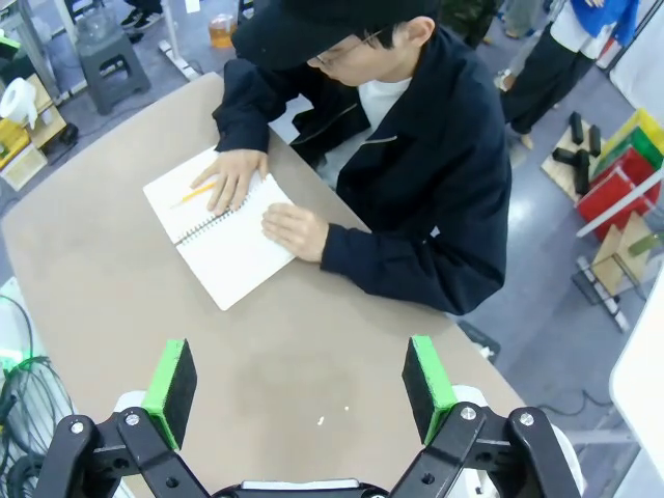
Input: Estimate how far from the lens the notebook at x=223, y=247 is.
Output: Around 0.616 m.
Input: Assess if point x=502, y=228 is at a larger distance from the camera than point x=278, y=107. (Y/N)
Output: N.
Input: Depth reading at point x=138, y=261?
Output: Estimated at 0.591 m.
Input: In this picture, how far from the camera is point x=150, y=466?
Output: About 0.071 m.
